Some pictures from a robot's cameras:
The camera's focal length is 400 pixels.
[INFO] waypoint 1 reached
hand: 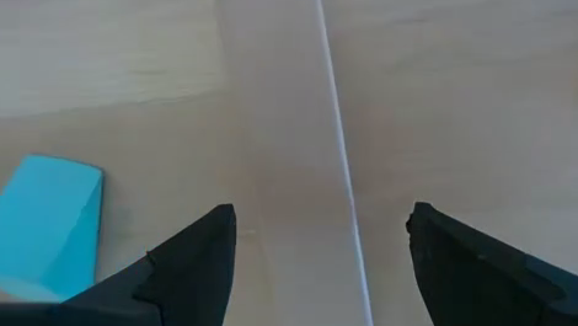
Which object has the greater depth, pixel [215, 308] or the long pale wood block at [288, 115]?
The long pale wood block at [288, 115]
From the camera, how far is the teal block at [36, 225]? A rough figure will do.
0.13 metres
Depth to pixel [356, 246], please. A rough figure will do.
0.14 metres
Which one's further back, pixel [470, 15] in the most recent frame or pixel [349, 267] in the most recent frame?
Pixel [349, 267] in the most recent frame
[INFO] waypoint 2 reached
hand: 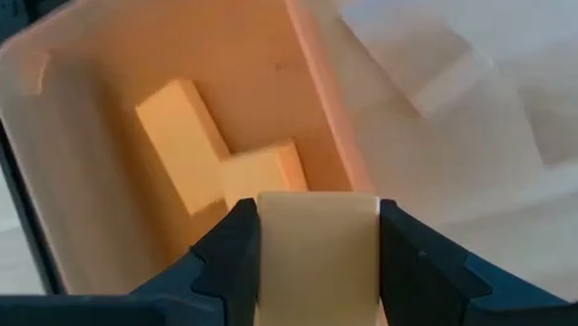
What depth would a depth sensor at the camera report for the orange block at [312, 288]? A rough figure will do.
0.09 metres
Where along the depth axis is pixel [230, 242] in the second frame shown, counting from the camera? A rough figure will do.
0.08 metres
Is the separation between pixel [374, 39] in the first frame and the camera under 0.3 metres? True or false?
True
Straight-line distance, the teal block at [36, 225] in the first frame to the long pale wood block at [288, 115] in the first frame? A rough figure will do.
0.09 metres
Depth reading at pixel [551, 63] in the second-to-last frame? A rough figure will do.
0.12 metres
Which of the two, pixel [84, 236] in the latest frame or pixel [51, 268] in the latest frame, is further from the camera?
Pixel [51, 268] in the latest frame
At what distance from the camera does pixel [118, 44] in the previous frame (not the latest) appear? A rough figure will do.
0.13 metres
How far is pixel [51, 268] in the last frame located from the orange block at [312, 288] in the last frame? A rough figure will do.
0.20 metres
